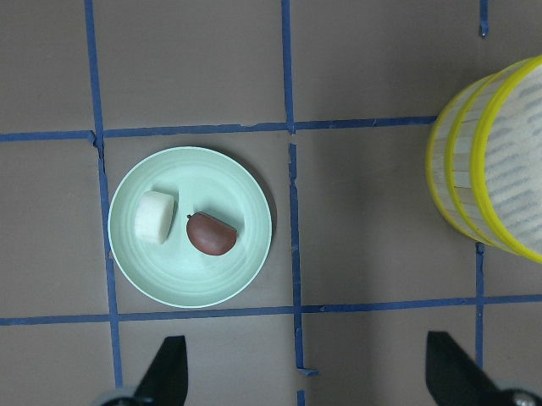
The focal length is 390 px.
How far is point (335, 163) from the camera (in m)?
0.50
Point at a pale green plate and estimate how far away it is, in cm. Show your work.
Position in the image: (181, 277)
Edges: (108, 227), (271, 227)
Size in pixels = 271 - 108 = 163 px
True size ≈ 20.0 cm
Distance = focal length * true size / size in pixels = 390 * 20.0 / 163 = 47.9 cm
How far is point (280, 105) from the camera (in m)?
0.49
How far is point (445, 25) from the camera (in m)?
0.49
